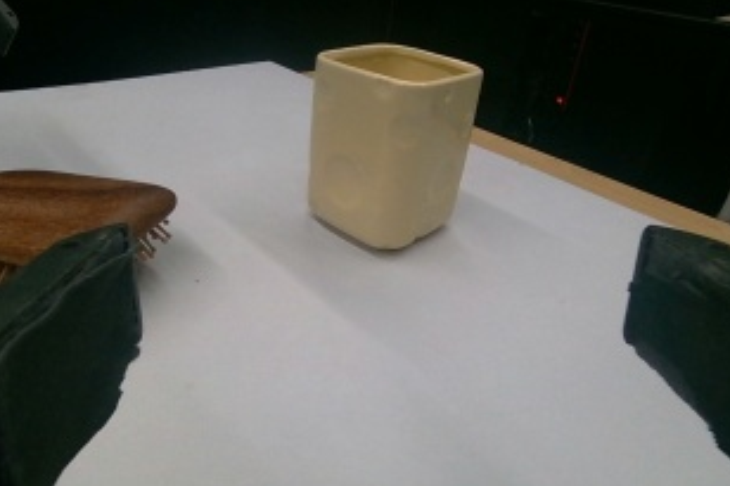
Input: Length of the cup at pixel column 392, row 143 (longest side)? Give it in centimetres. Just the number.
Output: 13.6
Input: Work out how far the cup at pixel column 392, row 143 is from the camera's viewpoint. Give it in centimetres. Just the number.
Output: 28.0
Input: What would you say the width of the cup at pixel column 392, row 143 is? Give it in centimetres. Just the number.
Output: 9.4
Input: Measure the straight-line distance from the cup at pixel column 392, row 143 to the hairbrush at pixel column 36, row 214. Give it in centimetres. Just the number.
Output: 18.0
